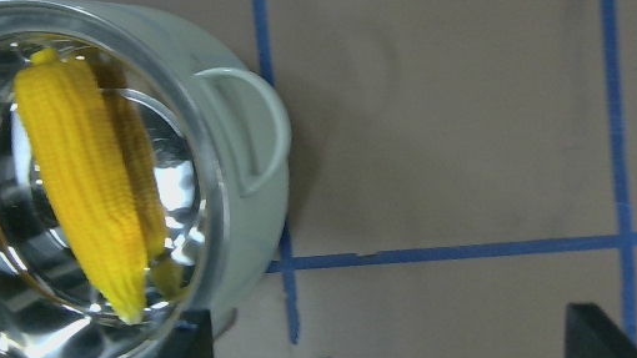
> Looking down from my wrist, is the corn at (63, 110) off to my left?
yes
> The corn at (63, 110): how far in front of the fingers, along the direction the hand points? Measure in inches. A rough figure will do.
About 8 inches, forward only.
